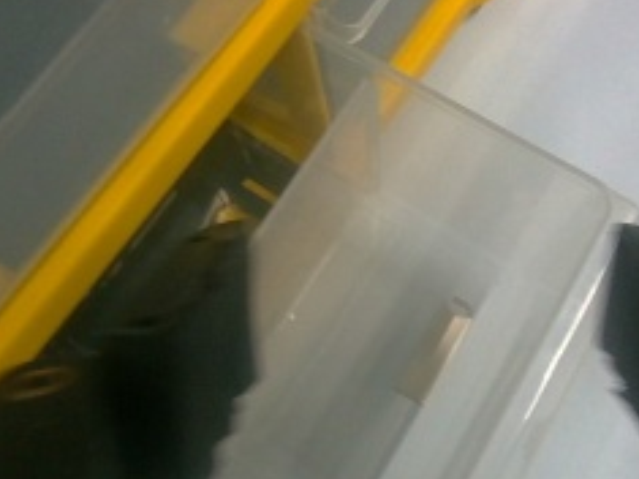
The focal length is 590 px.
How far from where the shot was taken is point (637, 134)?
242mm

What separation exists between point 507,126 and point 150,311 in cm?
21.0

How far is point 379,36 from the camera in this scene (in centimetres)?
21.2

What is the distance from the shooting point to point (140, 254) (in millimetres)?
231

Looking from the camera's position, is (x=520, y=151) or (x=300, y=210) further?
(x=300, y=210)

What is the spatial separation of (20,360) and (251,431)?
114mm

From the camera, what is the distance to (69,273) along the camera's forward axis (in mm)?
125

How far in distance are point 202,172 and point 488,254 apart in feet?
0.390

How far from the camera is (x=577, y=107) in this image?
249mm

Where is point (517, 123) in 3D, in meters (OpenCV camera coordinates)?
(0.086, -0.050, 0.250)

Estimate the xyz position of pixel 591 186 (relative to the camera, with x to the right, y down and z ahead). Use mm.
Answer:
(63, -12, 131)

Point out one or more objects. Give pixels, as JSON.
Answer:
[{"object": "drawer", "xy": [439, 368]}]

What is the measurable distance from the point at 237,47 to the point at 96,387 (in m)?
0.090

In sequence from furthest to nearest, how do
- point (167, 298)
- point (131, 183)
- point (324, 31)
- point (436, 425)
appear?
point (436, 425) → point (324, 31) → point (131, 183) → point (167, 298)

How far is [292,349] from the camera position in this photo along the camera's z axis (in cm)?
23.0

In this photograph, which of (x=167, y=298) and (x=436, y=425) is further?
(x=436, y=425)

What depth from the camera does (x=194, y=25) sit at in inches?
5.20

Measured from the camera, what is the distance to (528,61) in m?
0.259
